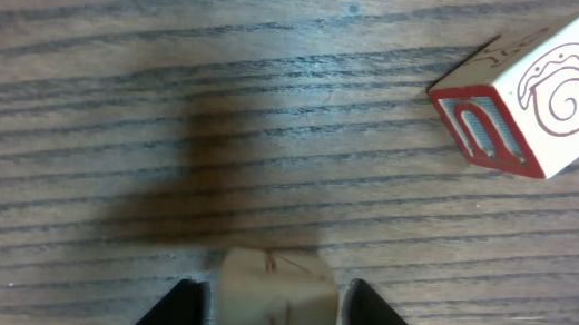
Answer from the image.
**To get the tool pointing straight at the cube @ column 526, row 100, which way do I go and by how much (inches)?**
2.5 inches to the right and 2.0 inches up, roughly.

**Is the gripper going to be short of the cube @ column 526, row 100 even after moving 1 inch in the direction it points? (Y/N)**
N

